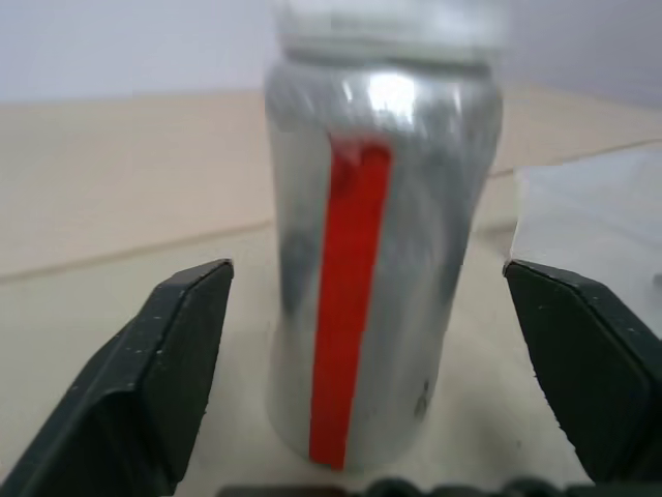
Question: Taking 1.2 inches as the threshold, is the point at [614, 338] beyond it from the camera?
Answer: Yep.

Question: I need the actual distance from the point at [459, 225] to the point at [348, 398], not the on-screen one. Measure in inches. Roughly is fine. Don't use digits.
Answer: Two inches.

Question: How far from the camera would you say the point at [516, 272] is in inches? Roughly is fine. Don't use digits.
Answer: Four inches.

